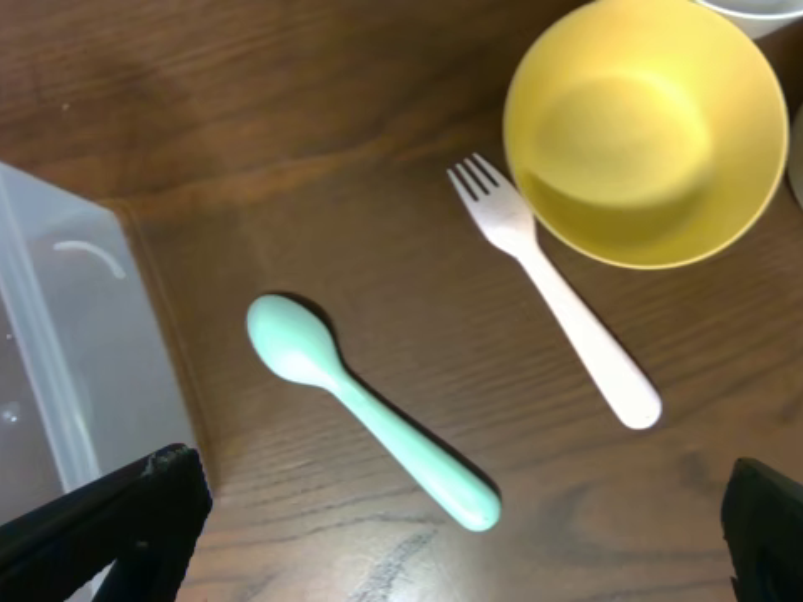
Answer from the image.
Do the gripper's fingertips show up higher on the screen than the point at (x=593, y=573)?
yes
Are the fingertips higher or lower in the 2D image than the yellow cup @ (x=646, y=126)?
lower
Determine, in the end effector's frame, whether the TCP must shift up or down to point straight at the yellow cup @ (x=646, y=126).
up
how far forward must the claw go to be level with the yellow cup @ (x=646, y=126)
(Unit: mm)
212 mm
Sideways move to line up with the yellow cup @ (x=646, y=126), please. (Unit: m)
0.094 m to the right
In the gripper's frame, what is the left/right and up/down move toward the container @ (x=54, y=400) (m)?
0.133 m to the left; 0.033 m down
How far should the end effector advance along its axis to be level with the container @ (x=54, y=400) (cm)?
7.4 cm
